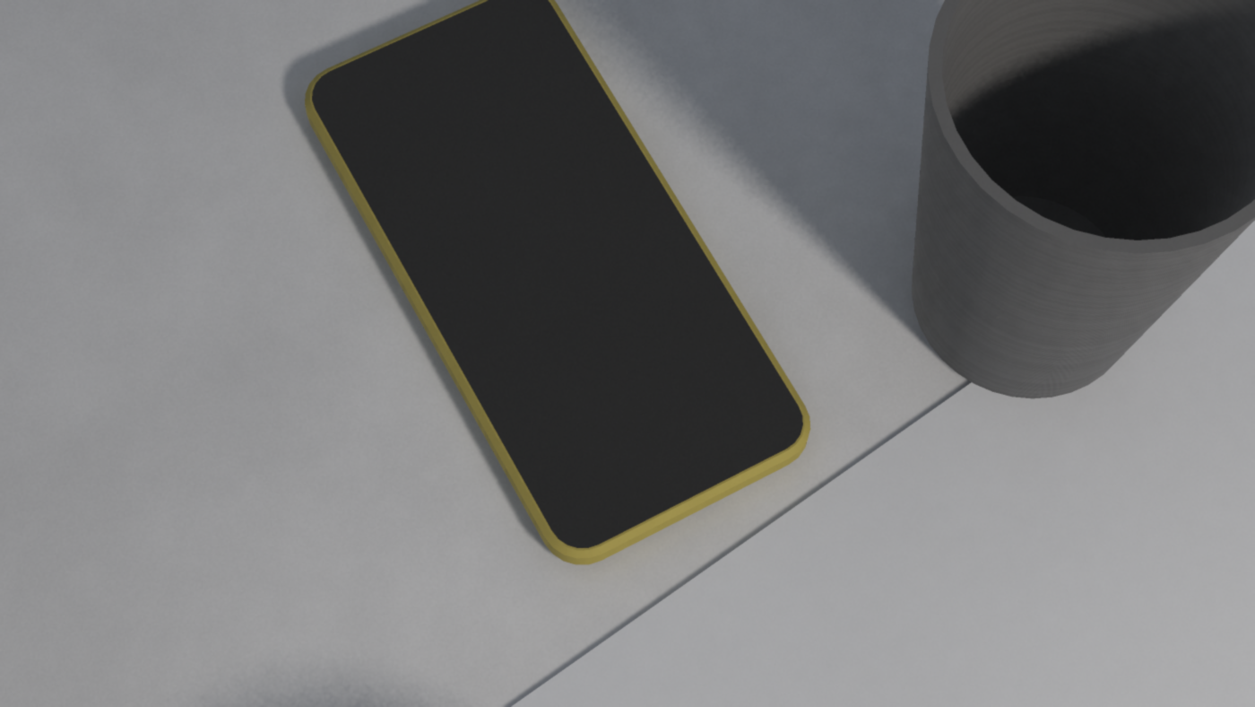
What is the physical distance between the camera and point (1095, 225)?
1.985 ft

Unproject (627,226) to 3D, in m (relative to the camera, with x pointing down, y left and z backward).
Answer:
(-0.032, 0.000, -0.597)

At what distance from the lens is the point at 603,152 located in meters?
0.605

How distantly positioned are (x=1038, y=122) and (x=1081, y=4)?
1.81 inches

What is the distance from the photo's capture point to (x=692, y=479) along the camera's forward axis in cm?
57.1

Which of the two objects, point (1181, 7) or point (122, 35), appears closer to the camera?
point (1181, 7)

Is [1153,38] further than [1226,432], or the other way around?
[1226,432]

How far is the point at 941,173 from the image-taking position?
51.0 centimetres

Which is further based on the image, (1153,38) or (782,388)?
(782,388)

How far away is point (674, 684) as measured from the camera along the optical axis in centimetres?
55.8

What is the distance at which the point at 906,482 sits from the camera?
58.0 centimetres

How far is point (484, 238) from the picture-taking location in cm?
59.5

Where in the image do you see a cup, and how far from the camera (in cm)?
(1084, 159), 58.9 cm

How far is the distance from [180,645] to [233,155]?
5.15 inches

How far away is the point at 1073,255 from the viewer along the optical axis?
49.1cm

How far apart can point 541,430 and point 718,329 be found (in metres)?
0.051

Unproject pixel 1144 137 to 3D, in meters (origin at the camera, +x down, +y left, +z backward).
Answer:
(-0.052, -0.125, -0.569)
